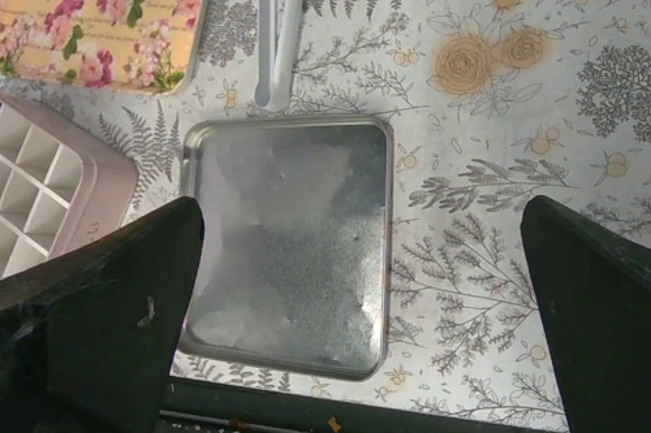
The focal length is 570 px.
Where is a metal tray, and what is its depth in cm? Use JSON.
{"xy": [288, 180], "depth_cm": 43.7}
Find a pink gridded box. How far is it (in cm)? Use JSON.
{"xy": [31, 195], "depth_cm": 49.2}
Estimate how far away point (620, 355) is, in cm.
9.2
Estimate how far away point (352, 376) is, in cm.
39.2
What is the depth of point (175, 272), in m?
0.128
